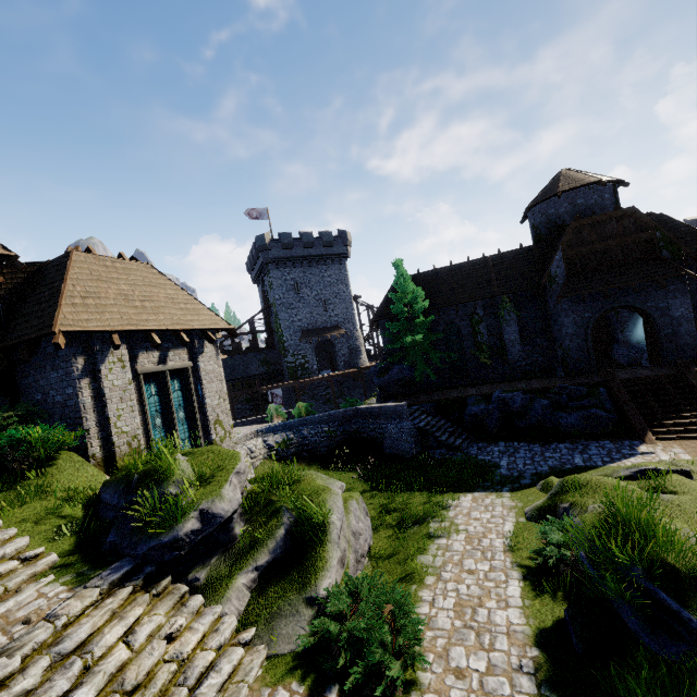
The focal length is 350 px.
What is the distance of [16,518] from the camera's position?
24.8 ft

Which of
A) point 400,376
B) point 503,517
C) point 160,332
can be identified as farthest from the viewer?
point 400,376

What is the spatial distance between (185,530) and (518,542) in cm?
805

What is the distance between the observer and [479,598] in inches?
285

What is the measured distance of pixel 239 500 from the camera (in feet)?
25.6

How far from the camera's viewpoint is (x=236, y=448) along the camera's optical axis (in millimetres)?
15633

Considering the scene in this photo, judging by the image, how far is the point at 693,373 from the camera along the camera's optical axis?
16484mm

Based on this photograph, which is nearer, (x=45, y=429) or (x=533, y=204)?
(x=45, y=429)

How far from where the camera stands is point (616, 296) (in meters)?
19.9

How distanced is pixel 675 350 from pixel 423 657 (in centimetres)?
2201

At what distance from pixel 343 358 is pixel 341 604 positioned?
36.8 meters

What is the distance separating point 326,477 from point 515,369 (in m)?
19.2

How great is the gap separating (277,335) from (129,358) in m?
30.0

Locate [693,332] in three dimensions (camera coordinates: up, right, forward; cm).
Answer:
(85, 1848, 1869)

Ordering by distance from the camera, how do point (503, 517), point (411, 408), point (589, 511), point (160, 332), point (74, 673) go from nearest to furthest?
1. point (74, 673)
2. point (589, 511)
3. point (503, 517)
4. point (160, 332)
5. point (411, 408)

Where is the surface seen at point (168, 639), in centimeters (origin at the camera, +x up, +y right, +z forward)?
(-485, -300, 580)

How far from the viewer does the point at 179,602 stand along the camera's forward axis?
21.2 feet

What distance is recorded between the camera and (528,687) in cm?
520

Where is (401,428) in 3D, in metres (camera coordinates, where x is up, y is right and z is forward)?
(-4.22, 2.79, 18.39)

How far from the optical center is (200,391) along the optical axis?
46.5 ft

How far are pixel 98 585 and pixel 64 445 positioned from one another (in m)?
4.92

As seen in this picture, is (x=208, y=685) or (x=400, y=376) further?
(x=400, y=376)

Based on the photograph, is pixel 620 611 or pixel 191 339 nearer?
pixel 620 611
